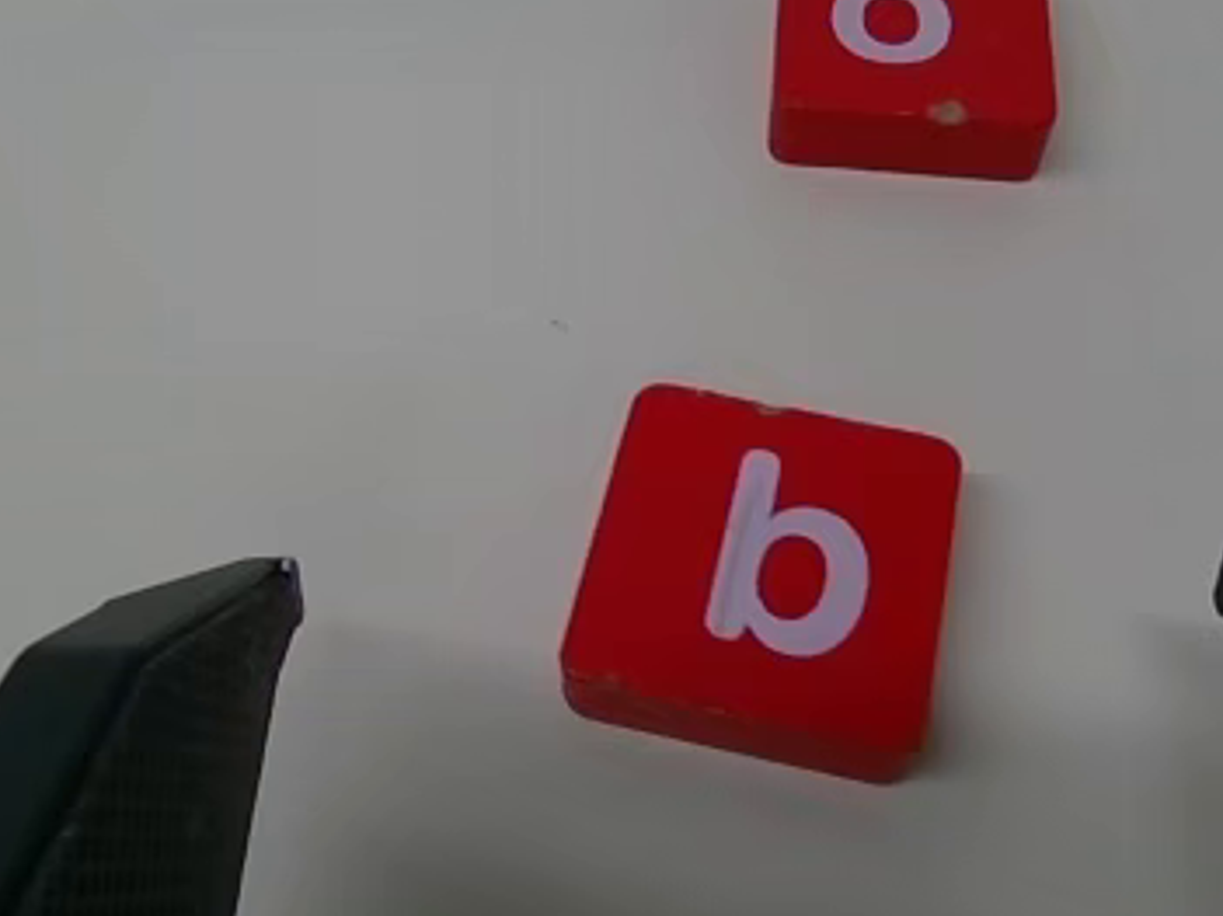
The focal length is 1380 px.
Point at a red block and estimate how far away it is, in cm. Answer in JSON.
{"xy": [768, 562], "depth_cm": 11.6}
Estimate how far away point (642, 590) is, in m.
0.12
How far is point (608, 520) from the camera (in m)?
0.12
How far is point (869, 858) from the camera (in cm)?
11.6
